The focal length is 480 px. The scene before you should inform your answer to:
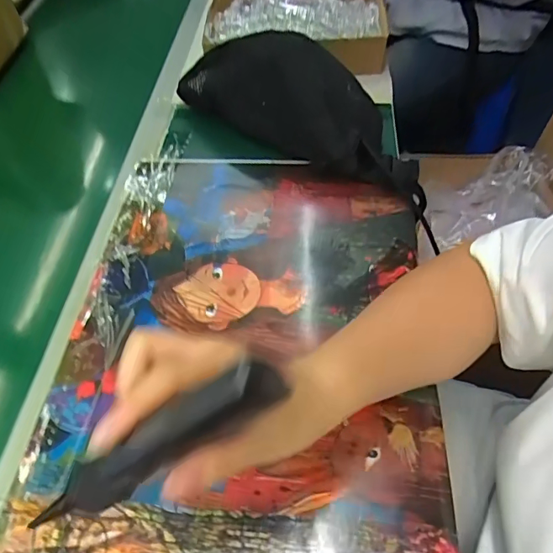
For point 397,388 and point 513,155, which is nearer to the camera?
point 397,388

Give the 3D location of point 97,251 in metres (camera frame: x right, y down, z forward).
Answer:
(-0.193, -0.027, 0.516)

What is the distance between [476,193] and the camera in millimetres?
814

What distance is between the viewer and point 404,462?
1.168 feet

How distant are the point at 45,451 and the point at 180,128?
42.6cm

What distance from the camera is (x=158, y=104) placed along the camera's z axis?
728mm

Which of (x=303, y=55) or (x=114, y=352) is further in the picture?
(x=303, y=55)

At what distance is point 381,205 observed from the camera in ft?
1.705

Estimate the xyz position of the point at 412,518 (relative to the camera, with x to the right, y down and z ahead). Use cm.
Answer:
(9.5, 16.9, 33.3)

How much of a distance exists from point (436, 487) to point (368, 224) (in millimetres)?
260

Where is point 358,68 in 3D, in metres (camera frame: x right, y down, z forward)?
(0.131, -0.333, 0.764)

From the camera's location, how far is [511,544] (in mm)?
324

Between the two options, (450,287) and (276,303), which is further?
(276,303)

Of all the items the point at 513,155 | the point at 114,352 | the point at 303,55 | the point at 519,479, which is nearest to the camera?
the point at 519,479

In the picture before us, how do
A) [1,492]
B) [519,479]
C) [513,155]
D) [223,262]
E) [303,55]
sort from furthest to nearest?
[513,155]
[303,55]
[223,262]
[1,492]
[519,479]

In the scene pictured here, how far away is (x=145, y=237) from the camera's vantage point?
51.4cm

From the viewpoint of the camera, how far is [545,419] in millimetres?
315

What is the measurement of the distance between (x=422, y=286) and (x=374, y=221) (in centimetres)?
16.2

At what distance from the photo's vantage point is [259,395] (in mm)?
224

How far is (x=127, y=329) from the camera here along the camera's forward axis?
444 millimetres

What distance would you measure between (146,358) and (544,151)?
0.827 m

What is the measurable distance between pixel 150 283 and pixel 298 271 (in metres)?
0.148

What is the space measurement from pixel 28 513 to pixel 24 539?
0.056 feet
